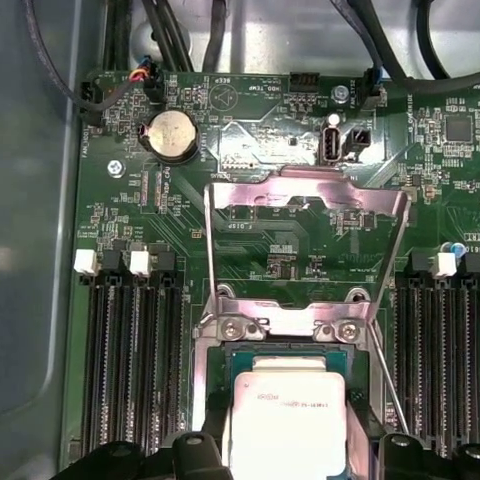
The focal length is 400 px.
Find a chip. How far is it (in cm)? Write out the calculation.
Pixel: (457, 125)
Edges: (445, 129), (471, 129)
Size in the image = 471 - 445 = 26 px
Physical size: about 1.1 cm
Depth = focal length * physical size / size in the image = 400 * 1.1 / 26 = 16.9 cm
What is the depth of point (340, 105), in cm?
17.1
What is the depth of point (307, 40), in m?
0.189
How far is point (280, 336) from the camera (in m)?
0.159
